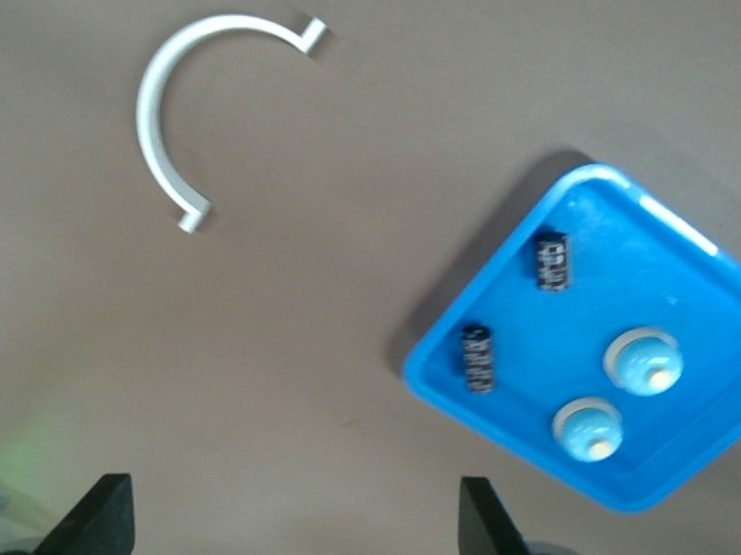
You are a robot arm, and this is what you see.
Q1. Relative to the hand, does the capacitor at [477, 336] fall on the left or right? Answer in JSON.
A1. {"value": "right"}

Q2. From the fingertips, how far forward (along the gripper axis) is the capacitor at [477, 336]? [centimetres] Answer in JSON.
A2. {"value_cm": 34.6}

